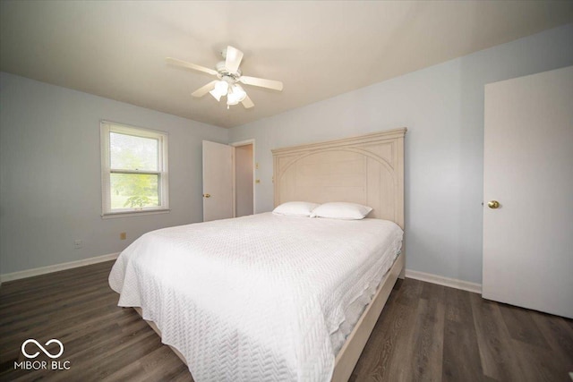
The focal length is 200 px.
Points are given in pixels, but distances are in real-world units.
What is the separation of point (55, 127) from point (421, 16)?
4.14 metres

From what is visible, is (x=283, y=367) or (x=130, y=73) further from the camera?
(x=130, y=73)

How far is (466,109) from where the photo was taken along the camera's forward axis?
2.03m

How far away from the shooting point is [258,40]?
1.79 meters

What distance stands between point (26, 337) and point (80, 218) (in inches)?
71.0

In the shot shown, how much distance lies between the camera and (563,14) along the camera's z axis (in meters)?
1.54

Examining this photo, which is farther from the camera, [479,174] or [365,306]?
[479,174]

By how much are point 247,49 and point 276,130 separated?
1776 millimetres

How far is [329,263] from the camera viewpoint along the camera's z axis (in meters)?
1.04

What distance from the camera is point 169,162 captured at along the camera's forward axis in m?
3.56

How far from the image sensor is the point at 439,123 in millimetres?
2168

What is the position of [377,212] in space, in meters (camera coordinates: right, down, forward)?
(1.13, 0.27, 2.48)

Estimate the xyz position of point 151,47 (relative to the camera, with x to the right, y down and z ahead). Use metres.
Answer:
(-1.27, -1.35, 1.89)

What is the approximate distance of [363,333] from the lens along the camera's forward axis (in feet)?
3.78

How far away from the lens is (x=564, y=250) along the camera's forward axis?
1.55 meters

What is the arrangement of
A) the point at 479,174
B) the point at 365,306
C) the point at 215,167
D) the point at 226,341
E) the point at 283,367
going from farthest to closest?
the point at 215,167
the point at 479,174
the point at 365,306
the point at 226,341
the point at 283,367

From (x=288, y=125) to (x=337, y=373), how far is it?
3.24 metres

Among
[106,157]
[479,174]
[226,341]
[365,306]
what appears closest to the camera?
[226,341]

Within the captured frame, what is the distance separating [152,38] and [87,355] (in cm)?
243

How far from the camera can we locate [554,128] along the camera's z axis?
62.4 inches

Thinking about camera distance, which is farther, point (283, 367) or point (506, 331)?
point (506, 331)

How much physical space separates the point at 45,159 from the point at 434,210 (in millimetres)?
4671

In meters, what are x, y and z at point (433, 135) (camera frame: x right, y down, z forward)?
(1.62, -0.61, 2.20)
